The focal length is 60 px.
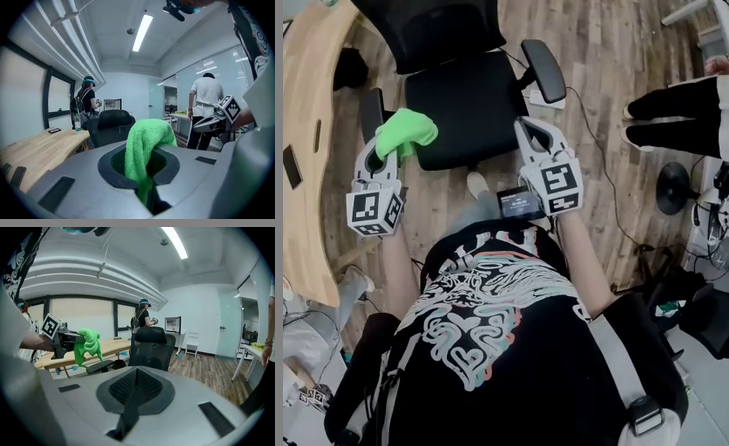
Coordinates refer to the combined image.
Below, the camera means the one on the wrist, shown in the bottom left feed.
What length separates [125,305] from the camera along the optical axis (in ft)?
6.56

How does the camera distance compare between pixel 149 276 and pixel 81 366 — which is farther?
pixel 149 276

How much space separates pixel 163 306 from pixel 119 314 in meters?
1.94

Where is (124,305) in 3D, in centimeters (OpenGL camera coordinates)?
(-42.2, 97.1, -196.3)

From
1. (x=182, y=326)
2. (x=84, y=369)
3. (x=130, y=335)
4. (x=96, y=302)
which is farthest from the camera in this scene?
(x=182, y=326)

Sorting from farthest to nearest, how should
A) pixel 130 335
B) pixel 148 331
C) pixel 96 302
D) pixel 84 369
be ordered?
pixel 96 302 → pixel 84 369 → pixel 130 335 → pixel 148 331

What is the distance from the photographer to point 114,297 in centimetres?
163.6

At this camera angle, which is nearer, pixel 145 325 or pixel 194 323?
pixel 145 325

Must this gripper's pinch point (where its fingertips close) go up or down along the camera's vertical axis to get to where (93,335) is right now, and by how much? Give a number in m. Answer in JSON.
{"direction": "up", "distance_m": 0.052}

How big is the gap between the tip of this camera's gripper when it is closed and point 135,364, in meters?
0.65

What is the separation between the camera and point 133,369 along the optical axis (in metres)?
0.09

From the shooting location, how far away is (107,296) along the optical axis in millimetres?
1468

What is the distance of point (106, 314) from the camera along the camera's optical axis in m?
1.64

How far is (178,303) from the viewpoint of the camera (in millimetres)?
2125

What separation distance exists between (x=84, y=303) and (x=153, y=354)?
5.987 feet

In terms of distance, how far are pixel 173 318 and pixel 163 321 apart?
0.73 meters

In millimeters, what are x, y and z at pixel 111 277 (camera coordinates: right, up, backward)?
(-509, 1157, -991)

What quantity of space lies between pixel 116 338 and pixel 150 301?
6.724 feet

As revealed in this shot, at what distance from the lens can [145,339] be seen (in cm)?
73.9

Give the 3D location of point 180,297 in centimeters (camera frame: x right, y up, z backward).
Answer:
(164.1, 145.9, -203.4)

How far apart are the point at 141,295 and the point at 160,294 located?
0.64 m

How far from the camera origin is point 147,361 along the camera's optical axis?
66.1 cm

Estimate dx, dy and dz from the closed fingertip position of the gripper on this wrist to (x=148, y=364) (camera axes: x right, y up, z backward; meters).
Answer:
(0.117, -0.253, -0.541)

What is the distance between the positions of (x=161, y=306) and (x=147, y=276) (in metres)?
1.36

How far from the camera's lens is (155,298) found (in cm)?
223.1

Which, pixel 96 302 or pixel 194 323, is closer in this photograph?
pixel 96 302

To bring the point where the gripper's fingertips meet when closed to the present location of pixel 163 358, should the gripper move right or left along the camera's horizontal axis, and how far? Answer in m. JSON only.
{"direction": "right", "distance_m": 0.263}
